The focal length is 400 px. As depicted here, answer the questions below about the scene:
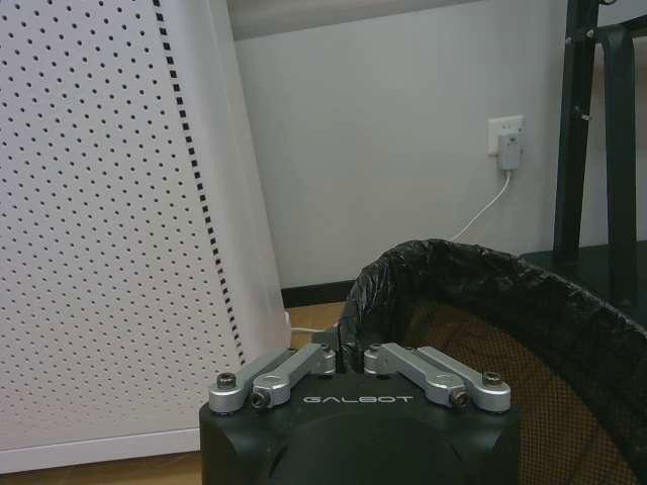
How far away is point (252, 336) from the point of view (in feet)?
1.834

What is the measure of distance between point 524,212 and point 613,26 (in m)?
0.449

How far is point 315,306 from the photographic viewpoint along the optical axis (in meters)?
1.102

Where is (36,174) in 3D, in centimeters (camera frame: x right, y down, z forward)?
(-34.1, -8.6, 46.1)

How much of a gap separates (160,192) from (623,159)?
2.547 feet

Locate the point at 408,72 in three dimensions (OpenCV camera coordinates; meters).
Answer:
(0.189, -0.406, 0.918)

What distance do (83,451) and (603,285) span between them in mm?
1011

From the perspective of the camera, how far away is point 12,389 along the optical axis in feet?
1.839

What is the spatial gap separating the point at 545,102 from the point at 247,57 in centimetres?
71.0

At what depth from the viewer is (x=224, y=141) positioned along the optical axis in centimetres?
51.1

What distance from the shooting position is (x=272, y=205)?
102.5 centimetres

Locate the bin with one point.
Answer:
[475, 292]

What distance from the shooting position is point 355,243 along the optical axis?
106.1cm

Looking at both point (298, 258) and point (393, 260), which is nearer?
point (393, 260)

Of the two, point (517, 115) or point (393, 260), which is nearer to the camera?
point (393, 260)

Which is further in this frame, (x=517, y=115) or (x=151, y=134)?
(x=517, y=115)

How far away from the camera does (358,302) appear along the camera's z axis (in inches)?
8.52

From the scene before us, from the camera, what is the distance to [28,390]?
0.562 metres
